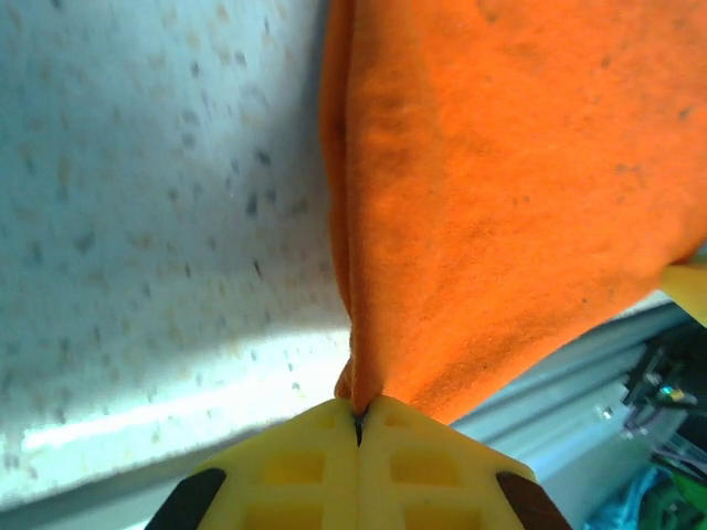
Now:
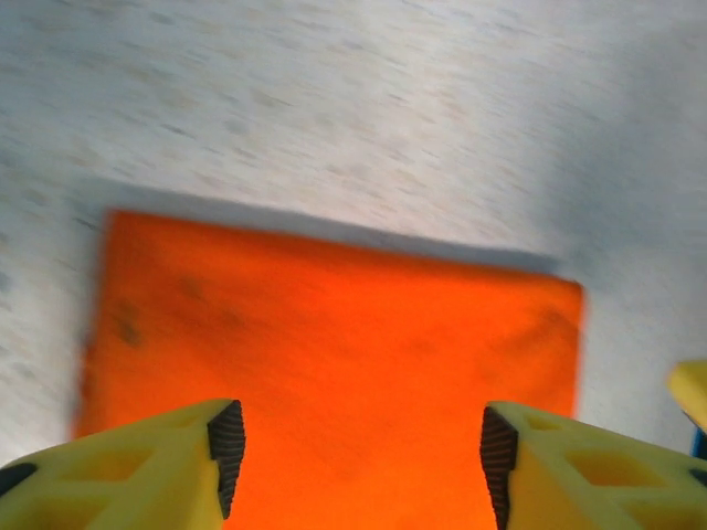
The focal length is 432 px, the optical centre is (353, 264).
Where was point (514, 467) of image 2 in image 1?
on the gripper
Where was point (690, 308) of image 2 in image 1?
out of view
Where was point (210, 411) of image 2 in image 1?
on the gripper
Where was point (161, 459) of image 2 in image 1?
on the gripper
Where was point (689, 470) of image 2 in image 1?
on the gripper
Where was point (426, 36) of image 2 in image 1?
out of view
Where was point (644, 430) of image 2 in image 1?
out of view
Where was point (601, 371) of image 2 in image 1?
out of view
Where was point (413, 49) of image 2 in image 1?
out of view
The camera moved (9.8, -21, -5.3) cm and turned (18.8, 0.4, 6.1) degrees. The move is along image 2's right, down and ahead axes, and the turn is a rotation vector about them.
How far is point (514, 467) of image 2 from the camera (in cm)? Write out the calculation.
Same point in image 1: it moves with the camera, so can't triangulate
Depth ≈ 7.7 cm
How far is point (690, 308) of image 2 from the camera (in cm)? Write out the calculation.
Same point in image 1: out of view, so can't triangulate
Depth ≈ 47.8 cm
